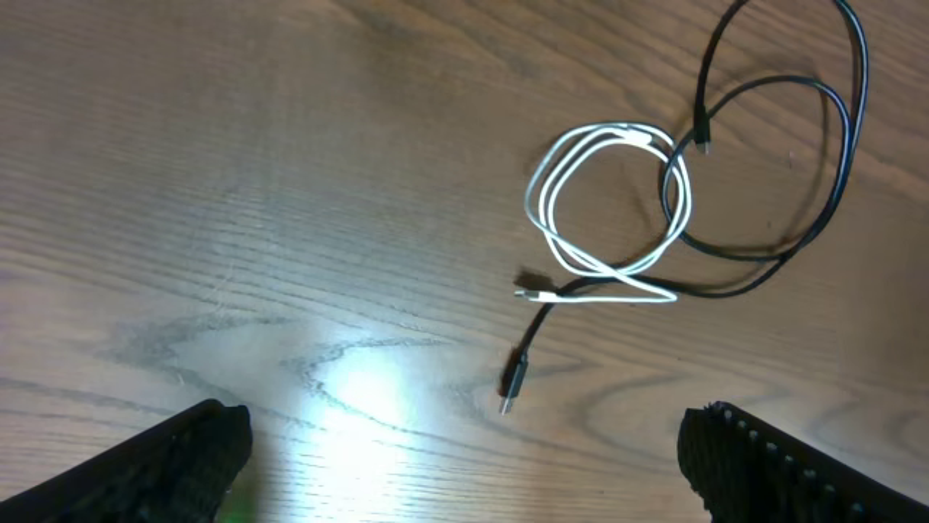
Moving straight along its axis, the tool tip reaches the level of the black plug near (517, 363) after 0.201 meters.
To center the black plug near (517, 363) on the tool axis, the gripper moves 0.036 meters to the right and 0.142 meters down.
